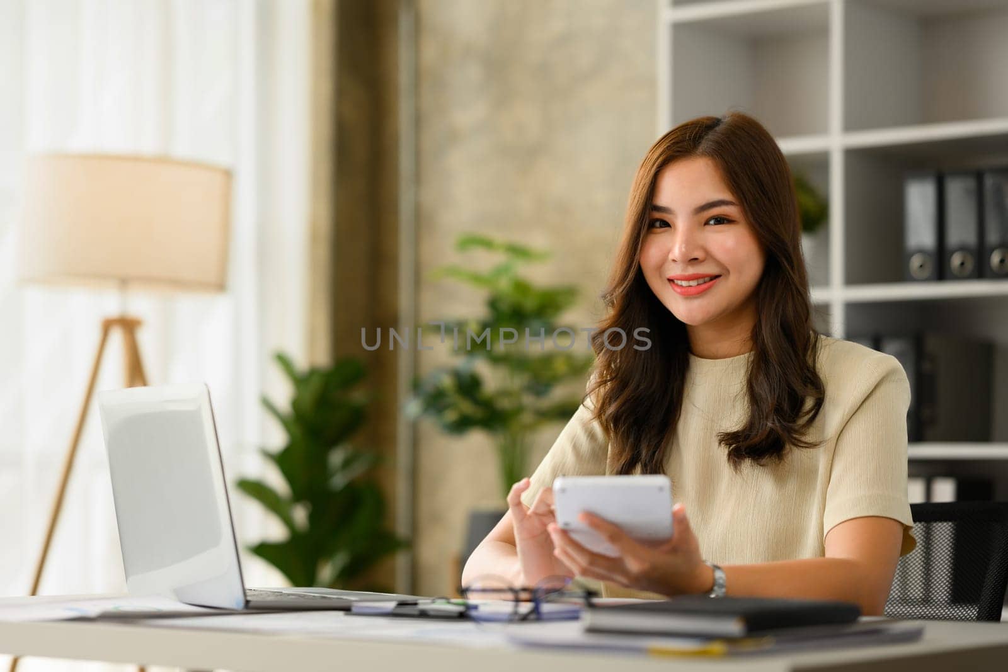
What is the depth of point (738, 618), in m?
1.921
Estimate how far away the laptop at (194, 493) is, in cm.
256.2
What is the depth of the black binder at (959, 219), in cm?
565.6
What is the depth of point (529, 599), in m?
2.402
